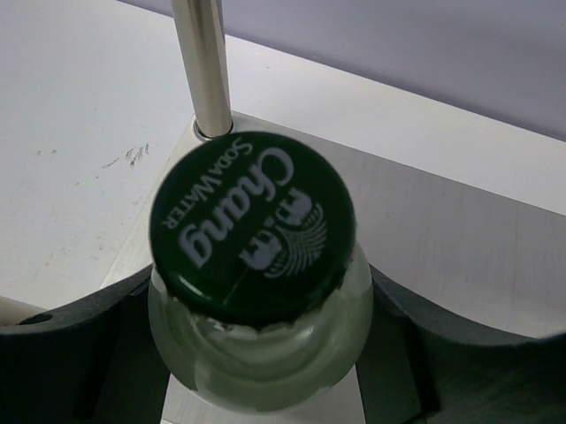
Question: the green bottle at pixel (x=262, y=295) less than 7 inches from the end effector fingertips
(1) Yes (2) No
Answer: 1

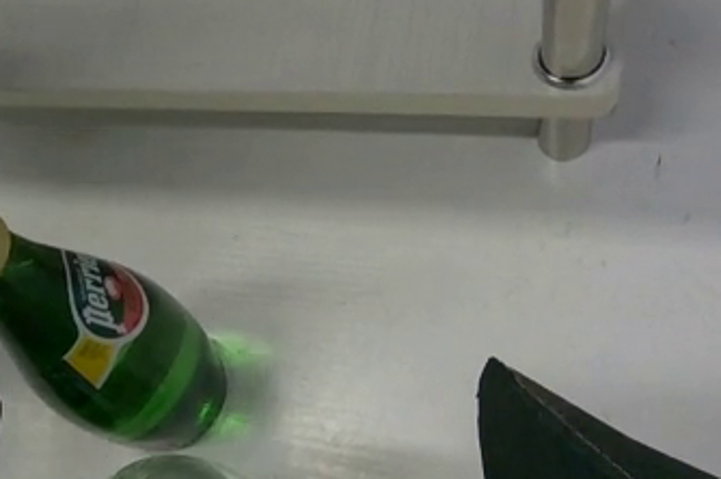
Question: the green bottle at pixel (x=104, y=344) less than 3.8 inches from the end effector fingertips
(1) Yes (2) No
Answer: 2

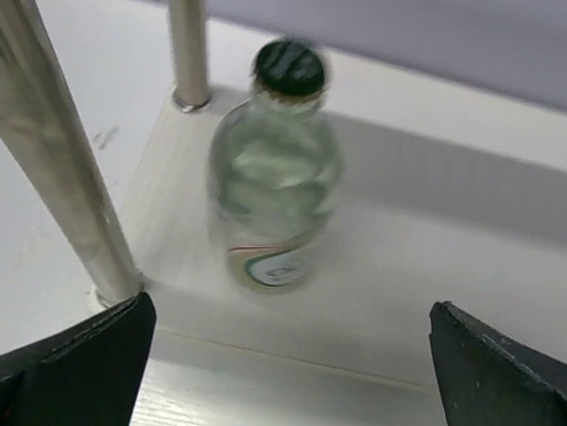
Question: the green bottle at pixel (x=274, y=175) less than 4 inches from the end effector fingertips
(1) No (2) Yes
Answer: 2

